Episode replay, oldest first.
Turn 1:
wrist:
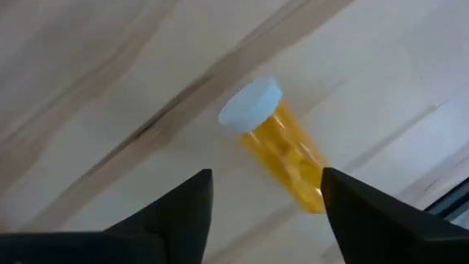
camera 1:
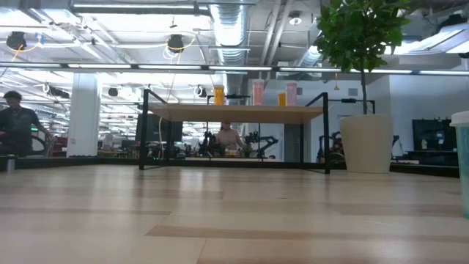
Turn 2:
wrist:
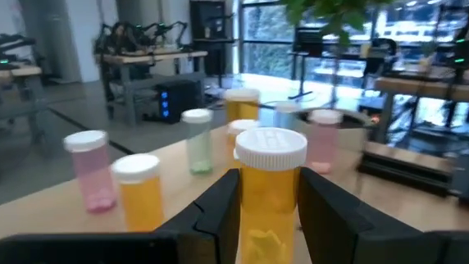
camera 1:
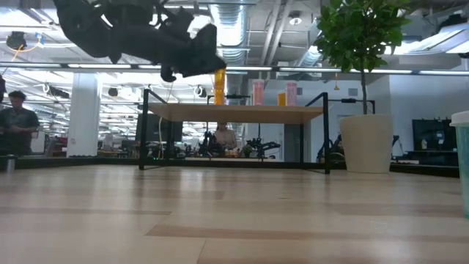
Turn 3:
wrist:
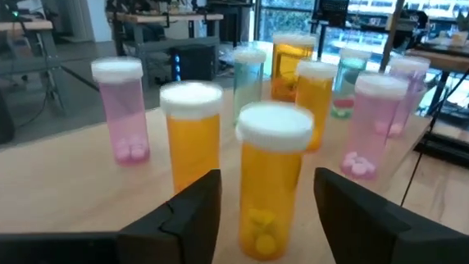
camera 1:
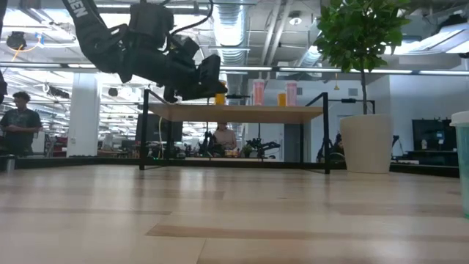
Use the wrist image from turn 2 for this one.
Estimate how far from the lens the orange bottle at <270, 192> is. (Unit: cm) ~10.0 cm.
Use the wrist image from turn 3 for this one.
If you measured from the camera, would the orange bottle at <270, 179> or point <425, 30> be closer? The orange bottle at <270, 179>.
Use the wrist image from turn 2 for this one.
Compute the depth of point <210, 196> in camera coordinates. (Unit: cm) ~7.9 cm.
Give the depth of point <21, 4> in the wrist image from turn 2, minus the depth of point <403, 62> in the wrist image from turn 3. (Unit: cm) 397.3 cm.
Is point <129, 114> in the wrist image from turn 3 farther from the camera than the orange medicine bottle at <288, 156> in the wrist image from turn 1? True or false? True.
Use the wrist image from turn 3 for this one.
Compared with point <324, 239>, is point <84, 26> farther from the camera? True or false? True.
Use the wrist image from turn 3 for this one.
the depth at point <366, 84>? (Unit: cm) ~14.8 cm.
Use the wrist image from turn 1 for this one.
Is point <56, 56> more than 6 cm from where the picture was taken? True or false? True.
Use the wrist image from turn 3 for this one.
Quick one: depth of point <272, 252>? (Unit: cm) ~11.0 cm.
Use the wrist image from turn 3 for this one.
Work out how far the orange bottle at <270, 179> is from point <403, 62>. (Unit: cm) ~17.1 cm.
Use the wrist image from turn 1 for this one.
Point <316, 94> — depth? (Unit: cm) ~11.7 cm.
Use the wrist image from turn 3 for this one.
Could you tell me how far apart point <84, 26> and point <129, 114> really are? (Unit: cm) ~505.1 cm.
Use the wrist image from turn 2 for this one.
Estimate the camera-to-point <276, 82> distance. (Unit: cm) ~462.3 cm.
